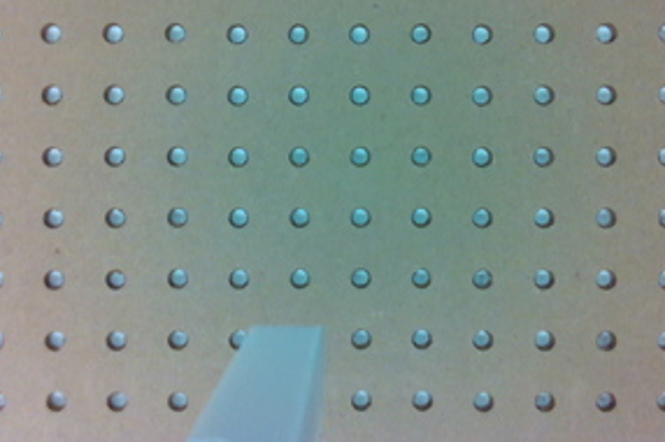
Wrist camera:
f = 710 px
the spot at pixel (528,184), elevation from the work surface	0 mm
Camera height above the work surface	297 mm
